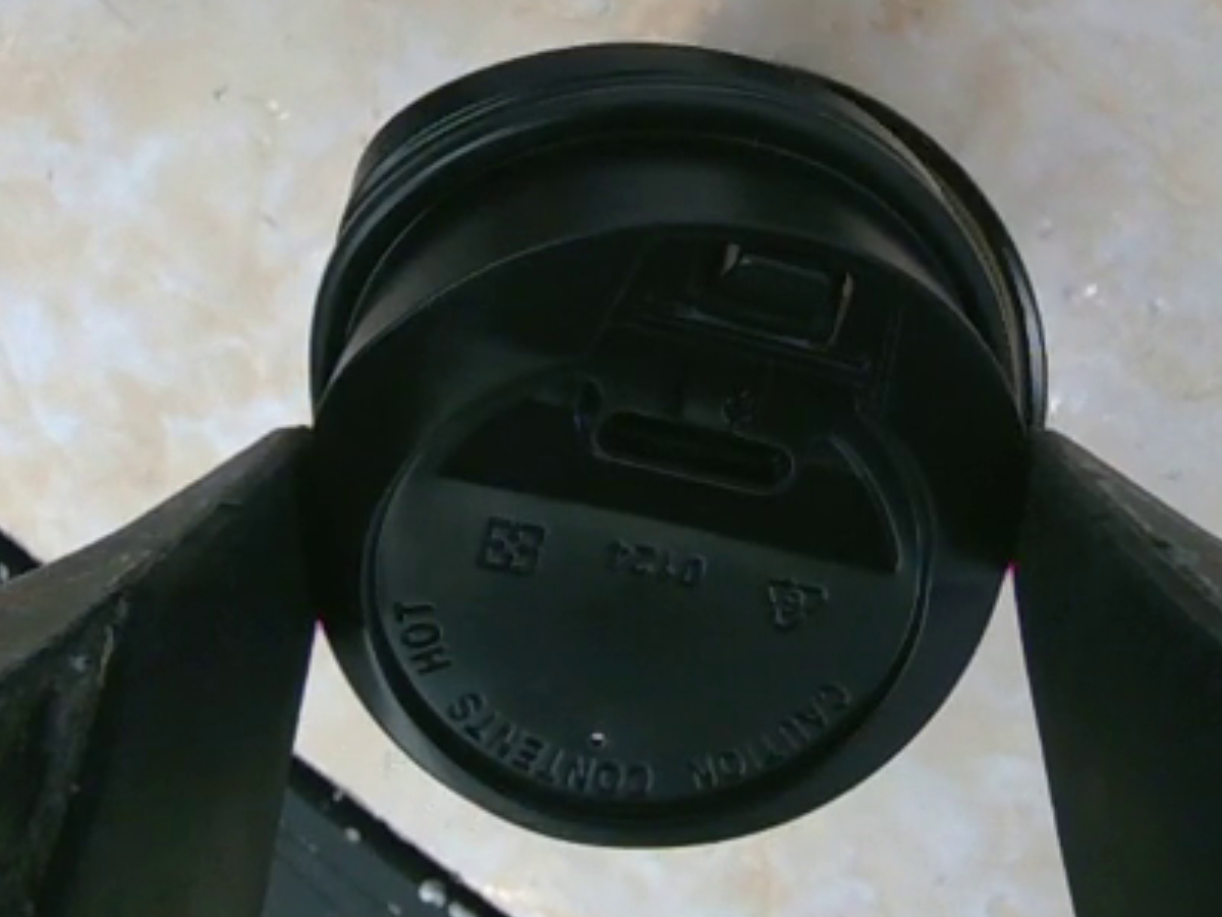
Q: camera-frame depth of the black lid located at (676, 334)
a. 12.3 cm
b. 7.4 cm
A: a
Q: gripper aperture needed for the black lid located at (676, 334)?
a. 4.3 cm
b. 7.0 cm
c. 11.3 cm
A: b
